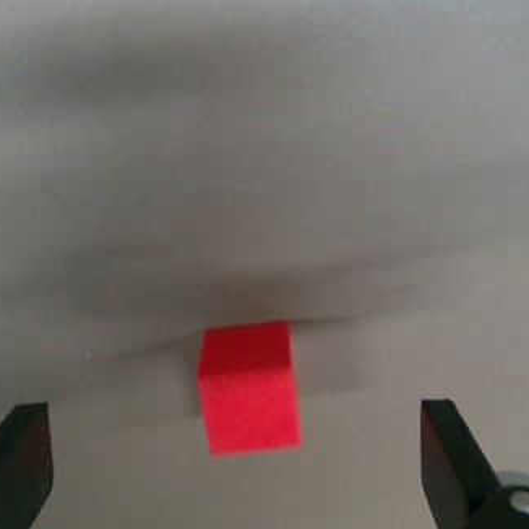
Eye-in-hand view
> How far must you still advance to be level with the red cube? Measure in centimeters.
Around 6 cm
